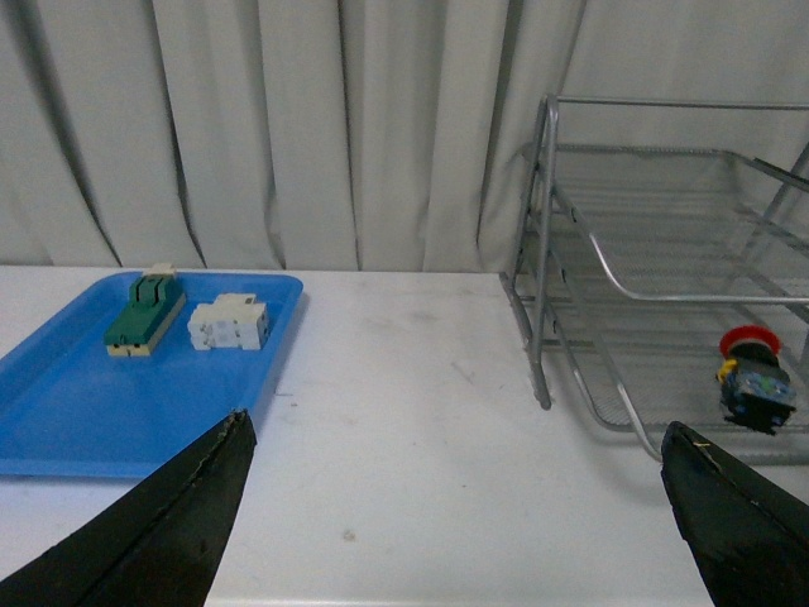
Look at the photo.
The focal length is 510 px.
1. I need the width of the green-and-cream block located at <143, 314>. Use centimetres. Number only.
5.7
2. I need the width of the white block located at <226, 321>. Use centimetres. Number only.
8.5
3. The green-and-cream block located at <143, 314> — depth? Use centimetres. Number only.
58.4
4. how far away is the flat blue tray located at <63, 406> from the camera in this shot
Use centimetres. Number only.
49.6
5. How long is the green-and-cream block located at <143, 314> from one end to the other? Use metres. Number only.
0.120
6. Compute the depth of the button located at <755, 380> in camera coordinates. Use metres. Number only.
0.392
